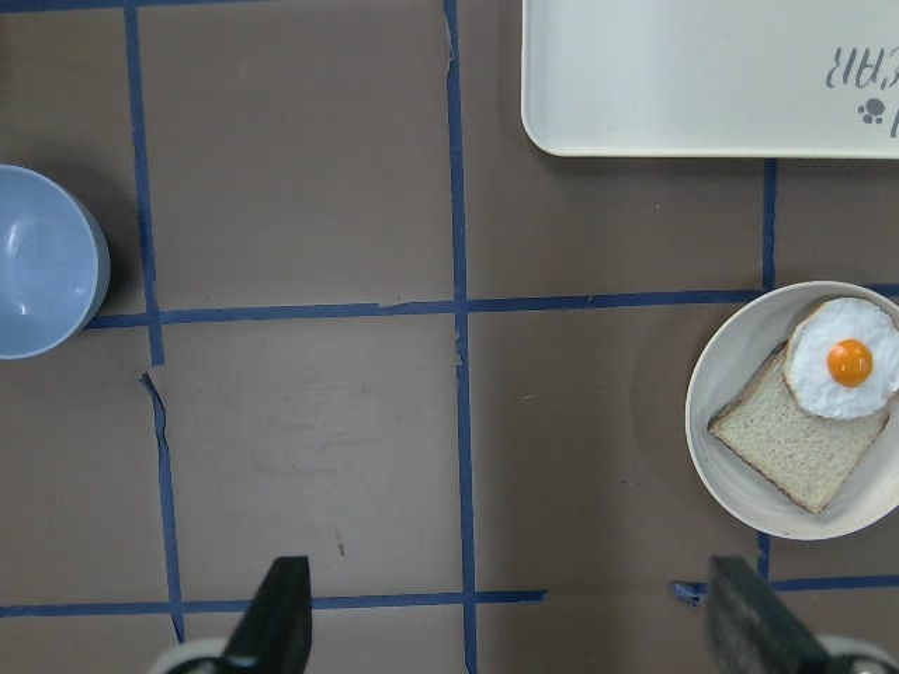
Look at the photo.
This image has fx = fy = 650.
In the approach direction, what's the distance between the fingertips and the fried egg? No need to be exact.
323 mm

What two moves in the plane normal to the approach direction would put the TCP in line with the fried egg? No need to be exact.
275 mm right; 4 mm up

